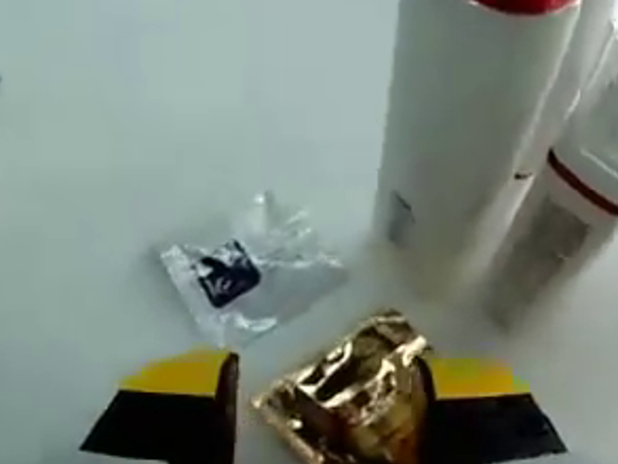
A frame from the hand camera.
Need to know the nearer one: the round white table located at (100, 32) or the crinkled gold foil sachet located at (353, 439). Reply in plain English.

Looks like the crinkled gold foil sachet.

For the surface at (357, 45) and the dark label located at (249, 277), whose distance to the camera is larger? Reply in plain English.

It's the surface at (357, 45).

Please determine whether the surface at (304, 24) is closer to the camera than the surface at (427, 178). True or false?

false

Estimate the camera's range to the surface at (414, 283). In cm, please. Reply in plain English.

Looks like 17.5 cm.

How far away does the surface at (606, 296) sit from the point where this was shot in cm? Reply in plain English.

Estimated at 16.5 cm.

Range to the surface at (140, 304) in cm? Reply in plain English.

I'd say 17.1 cm.

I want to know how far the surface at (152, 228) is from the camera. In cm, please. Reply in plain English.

That's 19.1 cm.

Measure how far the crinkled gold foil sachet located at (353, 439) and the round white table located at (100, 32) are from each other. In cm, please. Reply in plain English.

Roughly 31.1 cm.

